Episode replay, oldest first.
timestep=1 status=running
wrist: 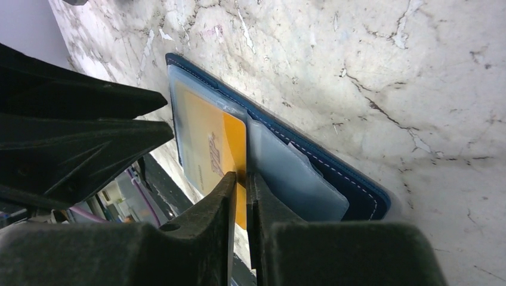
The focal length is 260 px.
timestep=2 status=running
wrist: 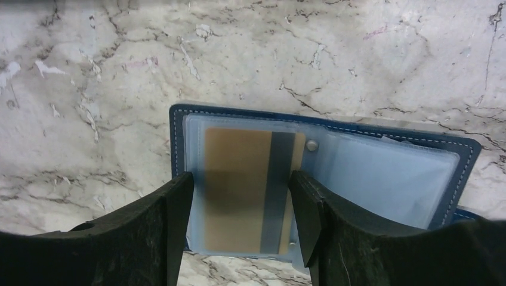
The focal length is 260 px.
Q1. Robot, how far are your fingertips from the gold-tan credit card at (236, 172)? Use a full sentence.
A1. From the fingertips, the distance to the gold-tan credit card at (236, 172) comes to 0.2in.

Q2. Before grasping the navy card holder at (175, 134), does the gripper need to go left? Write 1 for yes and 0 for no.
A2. 1

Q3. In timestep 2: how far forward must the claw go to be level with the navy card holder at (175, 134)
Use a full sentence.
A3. Along the gripper's pointing direction, the navy card holder at (175, 134) lies ahead of the fingertips by 0.8in.

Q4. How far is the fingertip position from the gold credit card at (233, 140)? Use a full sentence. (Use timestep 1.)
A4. From the end effector fingertips to the gold credit card at (233, 140) it is 0.9in.

